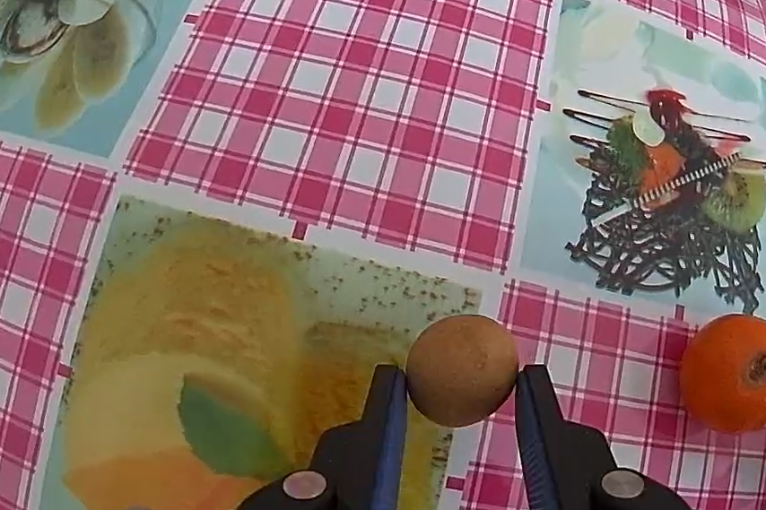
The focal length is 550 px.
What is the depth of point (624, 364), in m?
0.164
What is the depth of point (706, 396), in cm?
14.5
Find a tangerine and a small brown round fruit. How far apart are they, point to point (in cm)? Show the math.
Tangerine: pixel (738, 363), depth ≈ 14.0 cm
Small brown round fruit: pixel (459, 359), depth ≈ 11.4 cm
Offset in the image plane ≈ 8.1 cm
Depth offset = 14.0 - 11.4 = 2.6 cm
Straight-line distance = √(offset in the image plane² + depth offset²) = √(8.1² + 2.6²) = 8.5 cm
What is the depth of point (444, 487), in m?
0.142
